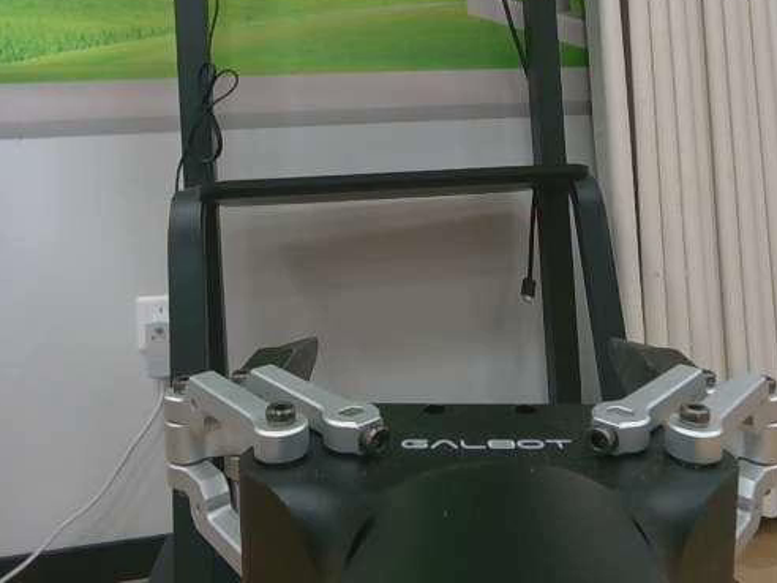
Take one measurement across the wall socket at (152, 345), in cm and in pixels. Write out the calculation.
Real size ≈ 12.4 cm
Edge pixels: (151, 296), (153, 378)
Size in the image = sqrt((153 - 151)^2 + (378 - 296)^2) = 82 px
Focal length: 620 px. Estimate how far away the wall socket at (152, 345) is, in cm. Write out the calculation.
Distance = focal length * real size / size in the image = 620 * 12.4 / 82 = 93.8 cm
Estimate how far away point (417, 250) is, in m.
1.02
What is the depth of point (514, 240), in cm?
105.1
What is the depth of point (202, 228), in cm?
74.5
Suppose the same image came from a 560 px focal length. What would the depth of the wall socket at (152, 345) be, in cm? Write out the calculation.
Distance = focal length * real size / size in the image = 560 * 12.4 / 82 = 84.7 cm
